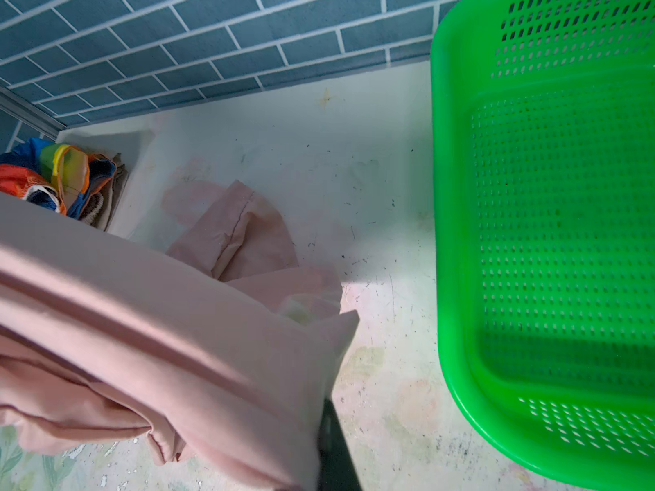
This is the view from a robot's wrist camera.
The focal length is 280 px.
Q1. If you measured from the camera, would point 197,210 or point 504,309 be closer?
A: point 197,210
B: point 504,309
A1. B

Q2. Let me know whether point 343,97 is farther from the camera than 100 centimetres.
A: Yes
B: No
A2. B

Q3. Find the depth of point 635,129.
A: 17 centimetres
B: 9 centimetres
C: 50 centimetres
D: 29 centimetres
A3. D

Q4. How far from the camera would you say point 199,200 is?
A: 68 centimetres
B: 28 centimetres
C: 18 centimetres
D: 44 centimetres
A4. D

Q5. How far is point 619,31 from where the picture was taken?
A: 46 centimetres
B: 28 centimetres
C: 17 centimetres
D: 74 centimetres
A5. B

